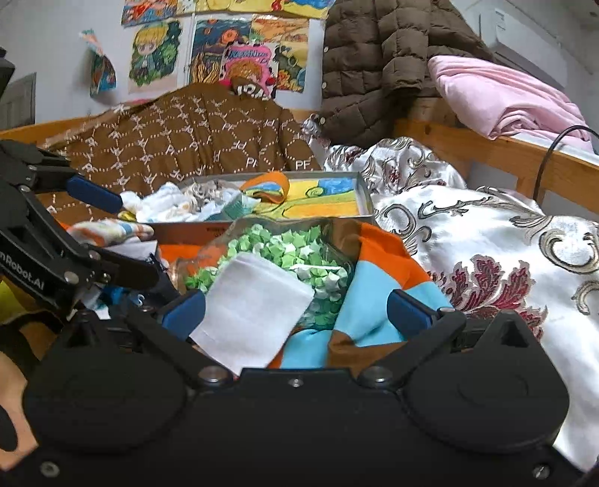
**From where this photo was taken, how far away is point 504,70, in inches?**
Roughly 15 in from the viewpoint.

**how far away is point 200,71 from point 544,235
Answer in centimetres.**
My estimate is 125 cm.

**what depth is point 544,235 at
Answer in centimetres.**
I'd estimate 19 cm.

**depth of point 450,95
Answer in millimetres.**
437 mm, roughly.

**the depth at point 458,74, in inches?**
It's about 17 in away.

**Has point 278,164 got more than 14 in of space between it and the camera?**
yes

